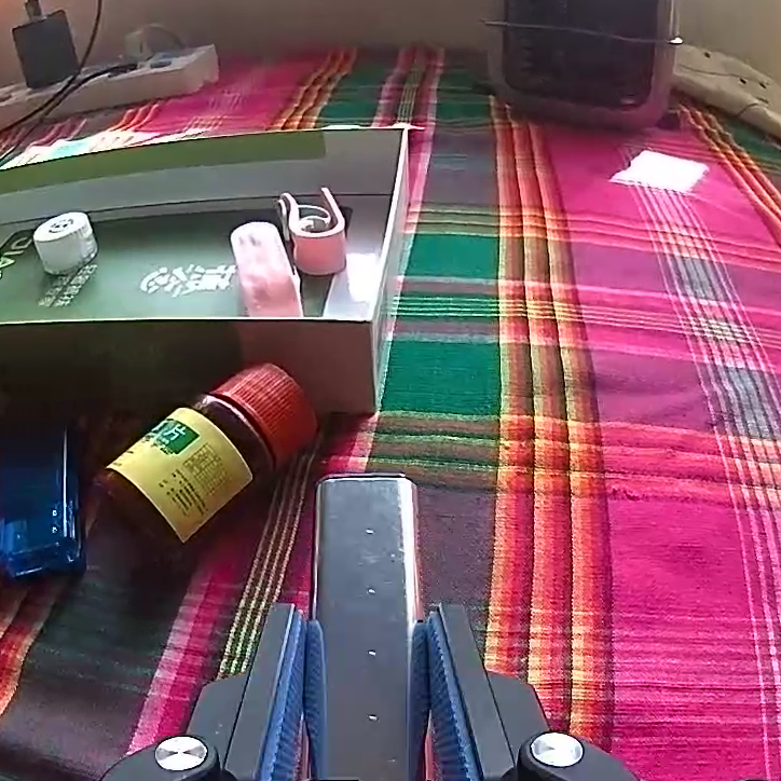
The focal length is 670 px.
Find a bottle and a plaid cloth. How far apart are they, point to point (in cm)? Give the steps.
Bottle: pixel (215, 448), depth: about 16.0 cm
Plaid cloth: pixel (718, 487), depth: about 17.3 cm
Gap in the image plane: about 14.0 cm
Depth gap = 17.3 - 16.0 = 1.3 cm
Straight-line distance = sqrt(gap in the image plane^2 + depth gap^2) = sqrt(14.0^2 + 1.3^2) = 14.1 cm
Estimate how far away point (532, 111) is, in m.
0.38
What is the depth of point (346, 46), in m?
0.53
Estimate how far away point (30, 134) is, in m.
0.46
